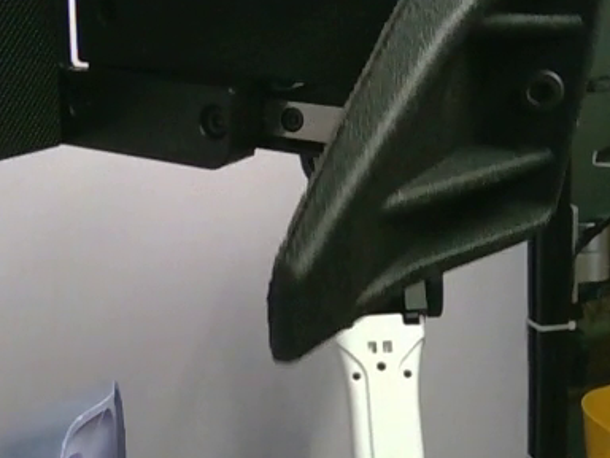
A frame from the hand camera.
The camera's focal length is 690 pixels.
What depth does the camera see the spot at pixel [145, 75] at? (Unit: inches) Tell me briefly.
Seen from the camera, the spot at pixel [145, 75] lies at a depth of 6.2 in.
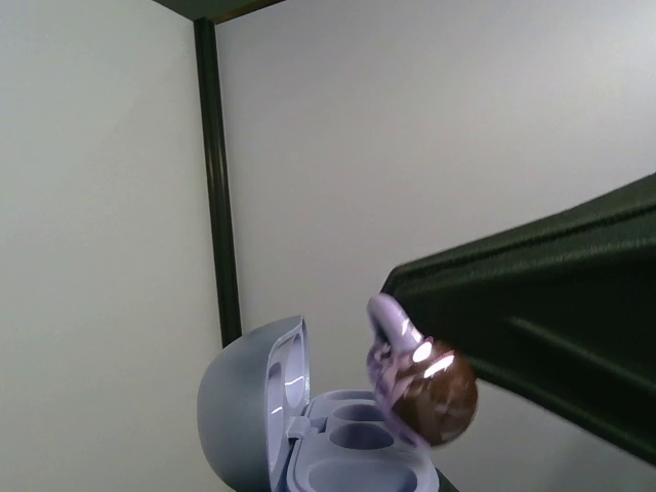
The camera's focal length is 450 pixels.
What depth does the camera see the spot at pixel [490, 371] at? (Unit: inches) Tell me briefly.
Seen from the camera, the spot at pixel [490, 371] lies at a depth of 3.3 in.
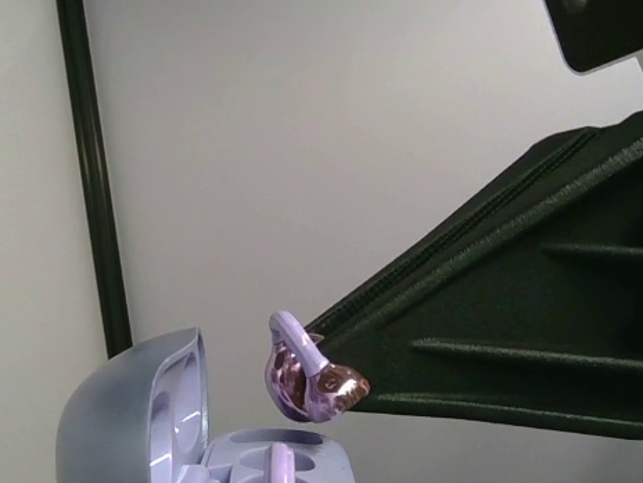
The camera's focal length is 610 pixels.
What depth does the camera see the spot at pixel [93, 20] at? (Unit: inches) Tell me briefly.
Seen from the camera, the spot at pixel [93, 20] lies at a depth of 35.0 in.
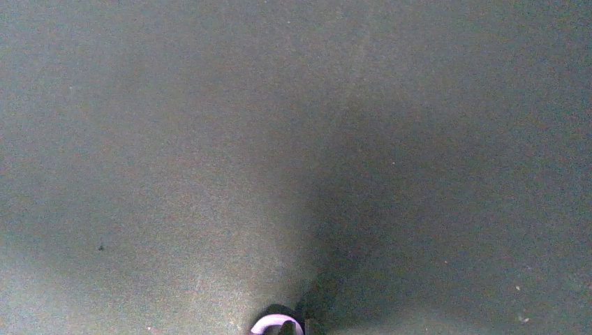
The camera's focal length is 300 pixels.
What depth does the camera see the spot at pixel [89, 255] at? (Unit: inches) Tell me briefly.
Seen from the camera, the spot at pixel [89, 255] lies at a depth of 5.1 in.
